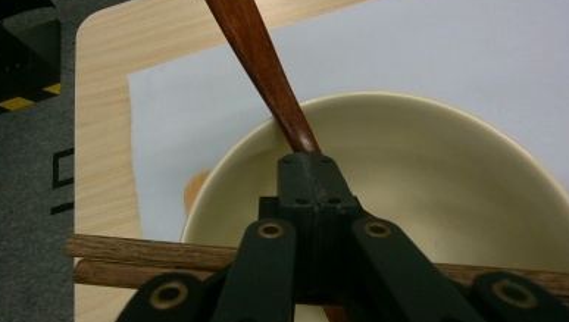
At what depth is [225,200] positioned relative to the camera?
0.116m

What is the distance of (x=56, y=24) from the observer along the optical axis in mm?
1166

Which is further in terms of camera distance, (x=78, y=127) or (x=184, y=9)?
(x=184, y=9)

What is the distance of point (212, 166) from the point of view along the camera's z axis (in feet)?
0.613

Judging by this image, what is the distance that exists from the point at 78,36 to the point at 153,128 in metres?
0.144

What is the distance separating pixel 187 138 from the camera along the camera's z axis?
0.642 ft

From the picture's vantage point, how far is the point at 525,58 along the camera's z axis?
0.614ft

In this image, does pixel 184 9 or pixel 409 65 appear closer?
pixel 409 65

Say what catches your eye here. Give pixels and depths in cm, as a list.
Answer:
- brown wooden spoon (250, 46): 9.9 cm
- bowl (438, 127): 11.3 cm

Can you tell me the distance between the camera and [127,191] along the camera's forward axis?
20.8 cm

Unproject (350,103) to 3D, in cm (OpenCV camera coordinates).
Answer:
(2.4, -2.1, 11.5)

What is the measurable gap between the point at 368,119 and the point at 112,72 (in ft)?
0.712

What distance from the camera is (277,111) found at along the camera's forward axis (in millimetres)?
106

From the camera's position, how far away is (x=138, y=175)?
0.191 m

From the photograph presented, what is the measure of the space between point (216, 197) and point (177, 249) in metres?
0.032

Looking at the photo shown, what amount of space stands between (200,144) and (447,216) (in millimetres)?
137

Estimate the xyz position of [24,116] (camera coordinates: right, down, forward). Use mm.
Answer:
(-883, -150, 1049)

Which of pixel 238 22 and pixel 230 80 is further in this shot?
pixel 230 80
